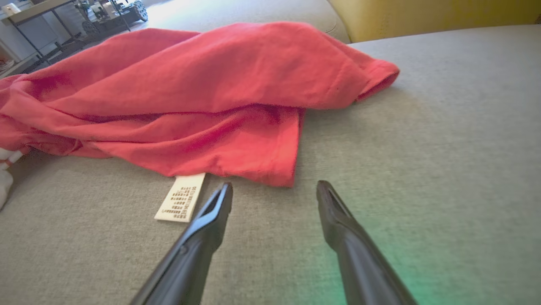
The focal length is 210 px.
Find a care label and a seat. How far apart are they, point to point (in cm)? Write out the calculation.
Care label: pixel (181, 198), depth: about 15.5 cm
Seat: pixel (444, 148), depth: about 15.6 cm
Difference across the image: about 20.0 cm
Depth difference = 15.6 - 15.5 = 0.1 cm
Straight-line distance = sqrt(difference across the image^2 + depth difference^2) = sqrt(20.0^2 + 0.1^2) = 20.0 cm
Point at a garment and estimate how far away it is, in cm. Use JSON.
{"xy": [211, 93], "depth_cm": 17.4}
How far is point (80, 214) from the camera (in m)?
0.165
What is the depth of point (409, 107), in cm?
19.0
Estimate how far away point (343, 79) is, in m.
0.155
